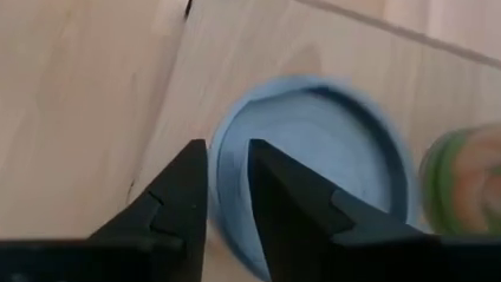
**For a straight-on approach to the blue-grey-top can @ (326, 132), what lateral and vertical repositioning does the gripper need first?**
right: 3.0 cm, up: 0.4 cm

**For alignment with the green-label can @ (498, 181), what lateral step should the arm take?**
right: 10.1 cm

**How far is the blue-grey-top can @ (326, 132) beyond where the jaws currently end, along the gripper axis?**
1.1 cm

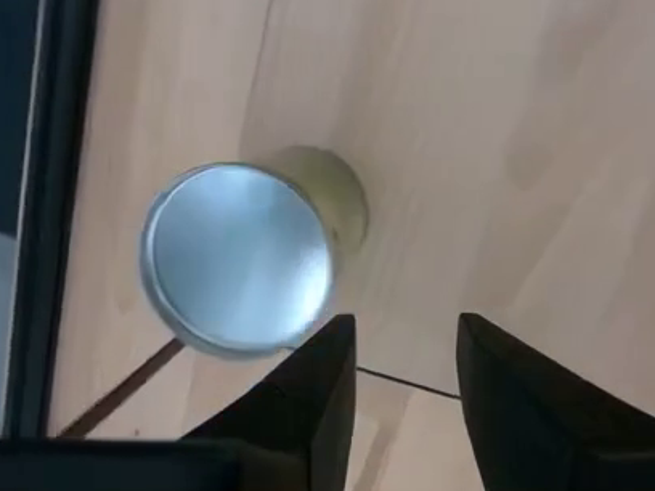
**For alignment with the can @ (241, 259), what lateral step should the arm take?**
left: 4.8 cm

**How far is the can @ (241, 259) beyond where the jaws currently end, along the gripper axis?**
6.3 cm

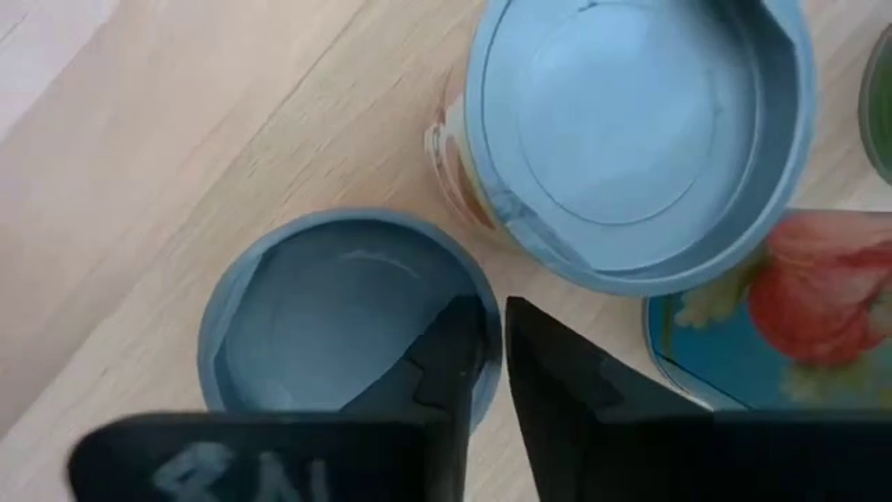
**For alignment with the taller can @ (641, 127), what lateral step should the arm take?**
right: 2.6 cm

